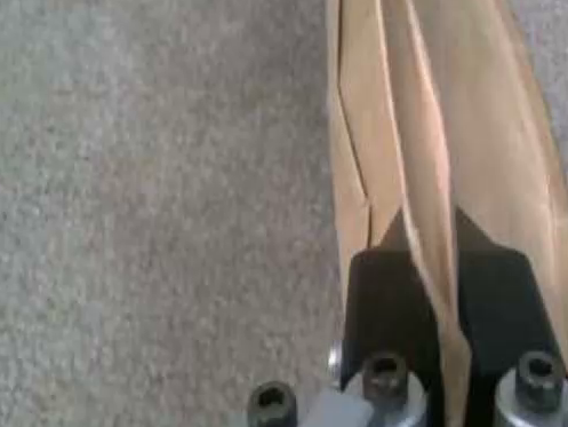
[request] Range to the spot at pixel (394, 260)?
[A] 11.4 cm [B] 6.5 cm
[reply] A
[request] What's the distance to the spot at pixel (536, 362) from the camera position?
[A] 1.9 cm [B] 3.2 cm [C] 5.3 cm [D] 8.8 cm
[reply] D
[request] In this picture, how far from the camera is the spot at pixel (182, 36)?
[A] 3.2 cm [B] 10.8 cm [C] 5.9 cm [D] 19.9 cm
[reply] D
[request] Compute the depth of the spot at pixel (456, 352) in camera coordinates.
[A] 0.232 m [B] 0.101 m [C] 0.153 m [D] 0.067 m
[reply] B
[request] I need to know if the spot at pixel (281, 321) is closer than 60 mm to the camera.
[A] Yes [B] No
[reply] B
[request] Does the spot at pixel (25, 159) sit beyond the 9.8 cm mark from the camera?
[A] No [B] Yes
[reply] B
